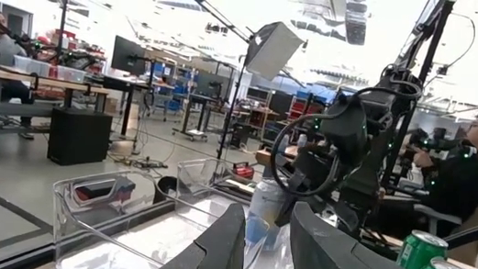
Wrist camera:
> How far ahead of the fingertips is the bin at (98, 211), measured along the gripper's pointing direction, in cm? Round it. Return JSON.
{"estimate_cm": 32}
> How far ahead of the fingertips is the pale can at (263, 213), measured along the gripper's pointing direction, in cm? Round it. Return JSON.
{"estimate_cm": 36}
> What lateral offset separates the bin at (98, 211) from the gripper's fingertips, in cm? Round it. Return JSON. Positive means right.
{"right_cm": -24}
